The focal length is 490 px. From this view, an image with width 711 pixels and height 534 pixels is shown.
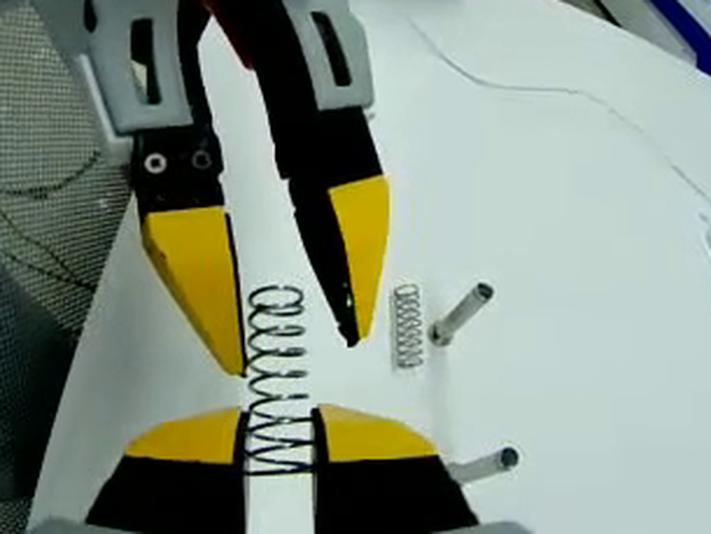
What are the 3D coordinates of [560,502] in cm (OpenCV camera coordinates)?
(13.2, 15.2, 26.7)

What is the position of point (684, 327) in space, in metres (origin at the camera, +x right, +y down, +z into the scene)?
(0.305, 0.070, 0.380)

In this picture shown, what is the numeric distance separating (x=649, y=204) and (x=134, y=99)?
1.686ft

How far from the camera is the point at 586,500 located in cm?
27.2

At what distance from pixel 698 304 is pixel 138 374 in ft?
1.586

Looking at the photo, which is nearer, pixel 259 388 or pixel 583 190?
pixel 259 388

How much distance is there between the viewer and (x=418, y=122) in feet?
1.362

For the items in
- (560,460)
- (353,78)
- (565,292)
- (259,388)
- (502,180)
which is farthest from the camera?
(502,180)

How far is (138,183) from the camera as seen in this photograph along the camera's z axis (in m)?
0.118

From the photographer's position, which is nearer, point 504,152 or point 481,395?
point 481,395

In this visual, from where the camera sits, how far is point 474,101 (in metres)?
0.459

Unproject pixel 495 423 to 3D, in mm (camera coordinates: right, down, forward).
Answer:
(87, 98, 286)

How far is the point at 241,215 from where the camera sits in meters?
0.311

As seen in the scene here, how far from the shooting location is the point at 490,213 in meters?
0.379

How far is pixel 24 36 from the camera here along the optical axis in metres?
0.209

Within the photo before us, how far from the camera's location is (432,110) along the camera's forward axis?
43.1 cm

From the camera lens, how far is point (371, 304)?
0.476 ft

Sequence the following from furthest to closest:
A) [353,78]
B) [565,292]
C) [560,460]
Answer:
[565,292], [560,460], [353,78]

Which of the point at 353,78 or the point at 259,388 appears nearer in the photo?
the point at 353,78

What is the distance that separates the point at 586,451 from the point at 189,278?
11.37 inches

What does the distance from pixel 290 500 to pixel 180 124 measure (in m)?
0.193

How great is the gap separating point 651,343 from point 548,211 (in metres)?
0.149

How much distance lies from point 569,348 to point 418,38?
0.363 m
